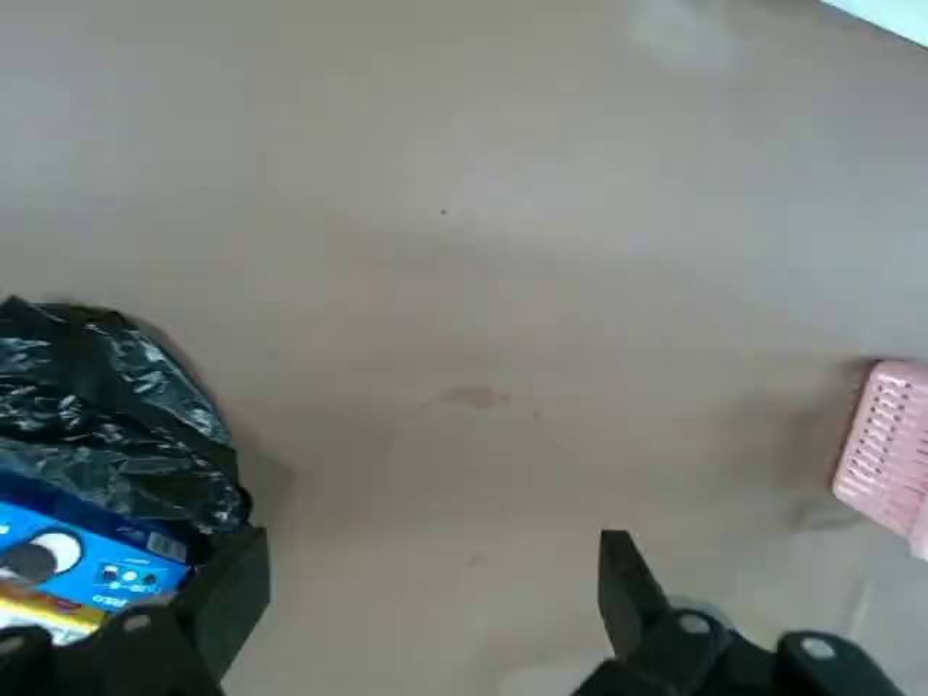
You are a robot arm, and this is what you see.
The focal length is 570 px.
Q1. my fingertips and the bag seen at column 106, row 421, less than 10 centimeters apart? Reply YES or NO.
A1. NO

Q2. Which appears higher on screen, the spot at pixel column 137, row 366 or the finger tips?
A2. the spot at pixel column 137, row 366

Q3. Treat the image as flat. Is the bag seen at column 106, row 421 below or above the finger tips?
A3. above

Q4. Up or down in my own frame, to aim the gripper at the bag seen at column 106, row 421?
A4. down

